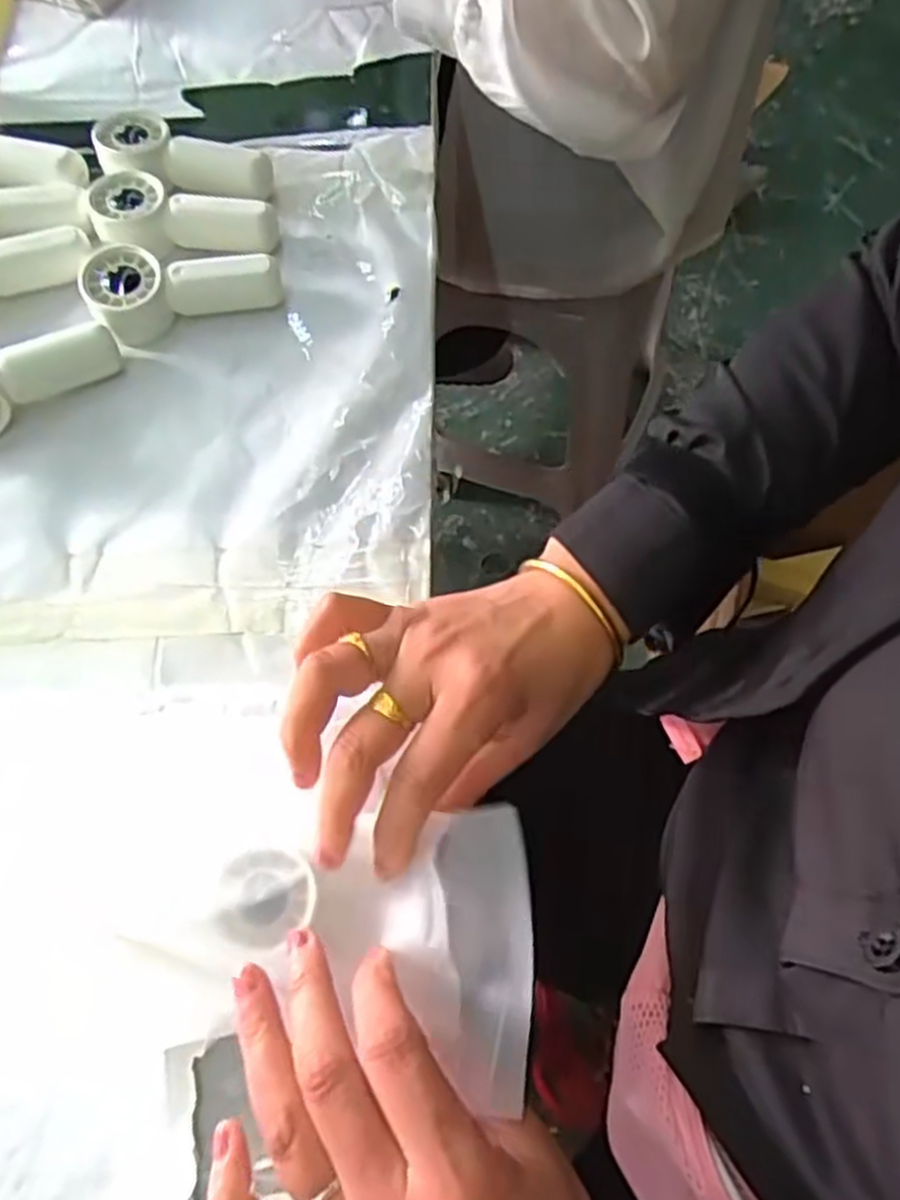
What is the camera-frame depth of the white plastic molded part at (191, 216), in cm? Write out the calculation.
Opposite edges: (87, 197), (278, 245)
Real size across the line of sight ≈ 12.2 cm
Size in pixels = sqrt((278 - 87)^2 + (245 - 197)^2) = 197 px
Focal length ≈ 790 px
Depth = focal length * real size / size in pixels = 790 * 12.2 / 197 = 48.9 cm
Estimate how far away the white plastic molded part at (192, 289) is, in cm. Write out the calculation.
Opposite edges: (77, 288), (282, 302)
Real size across the line of sight ≈ 12.3 cm
Size in pixels = sqrt((282 - 77)^2 + (302 - 288)^2) = 205 px
Depth = focal length * real size / size in pixels = 790 * 12.3 / 205 = 47.4 cm
